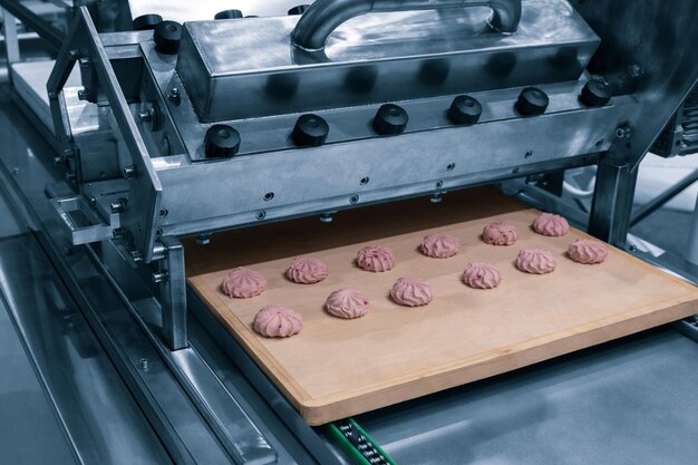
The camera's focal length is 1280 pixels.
Depth of the swirled pink dough at (278, 321) from the viewer? Tell me briefly.
Roughly 4.4 feet from the viewpoint.
I want to know how far the stainless steel panel at (376, 165) is from the swirled pink dough at (278, 321). Tell me briefly.
Estimated: 0.7 feet.
